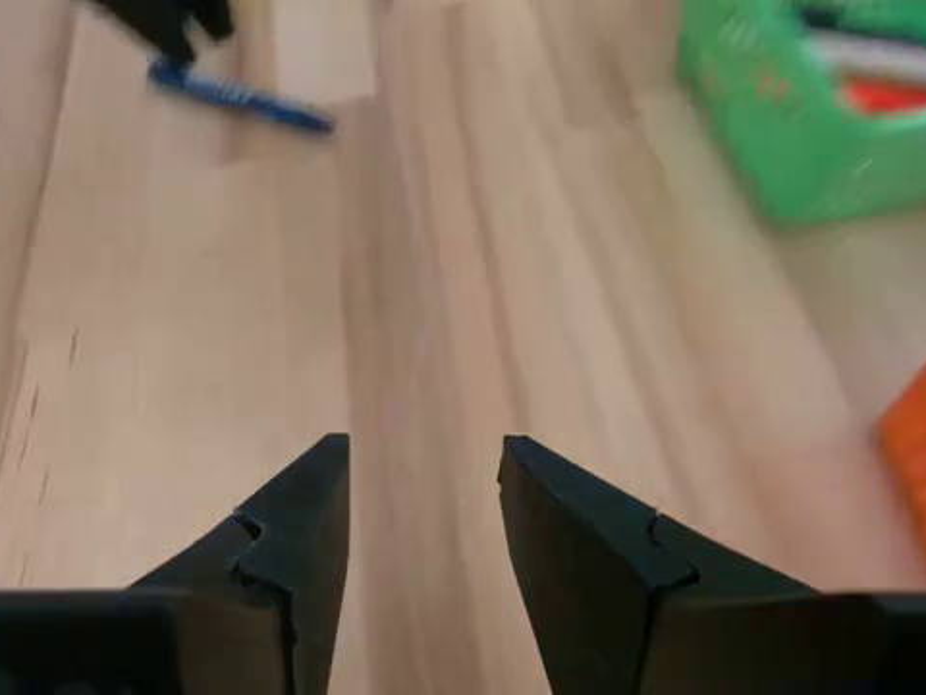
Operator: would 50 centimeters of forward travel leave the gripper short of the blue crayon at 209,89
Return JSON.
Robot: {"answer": false}
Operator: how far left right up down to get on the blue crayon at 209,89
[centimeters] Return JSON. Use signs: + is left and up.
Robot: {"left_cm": 8.0, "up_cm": 6.6}
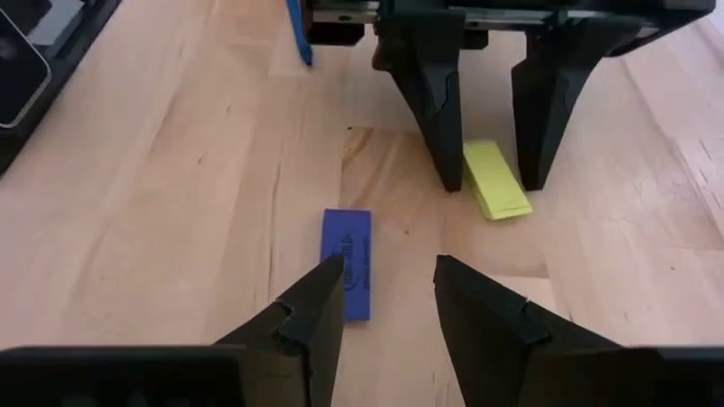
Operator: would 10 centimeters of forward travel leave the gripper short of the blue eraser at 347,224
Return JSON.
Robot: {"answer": false}
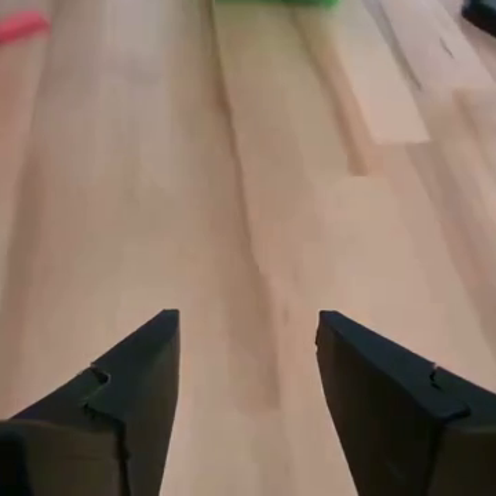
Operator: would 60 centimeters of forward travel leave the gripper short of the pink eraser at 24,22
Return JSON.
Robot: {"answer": false}
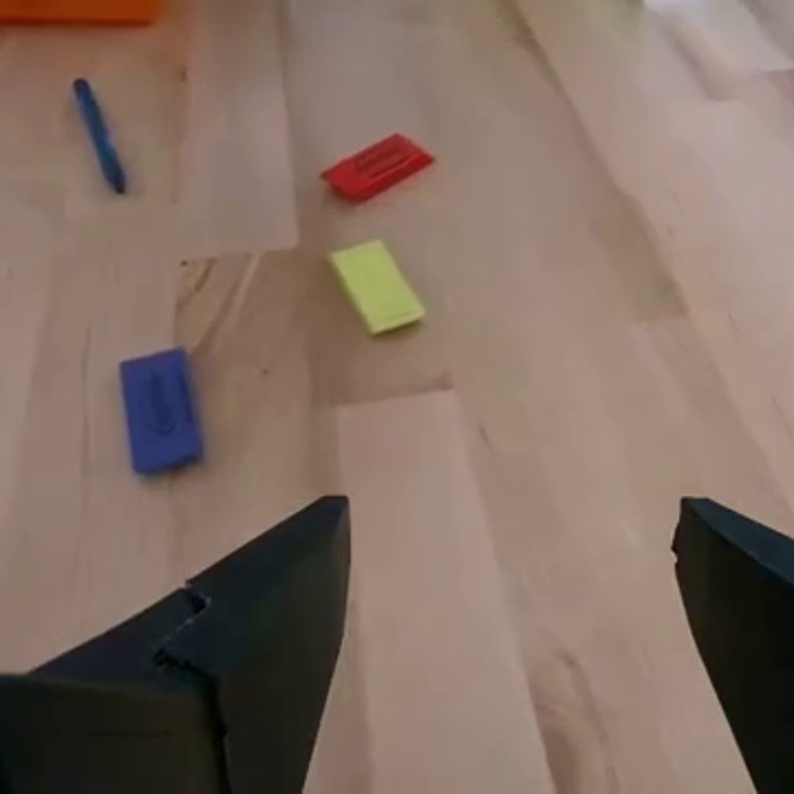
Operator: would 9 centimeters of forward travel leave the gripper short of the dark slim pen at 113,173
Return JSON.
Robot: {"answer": true}
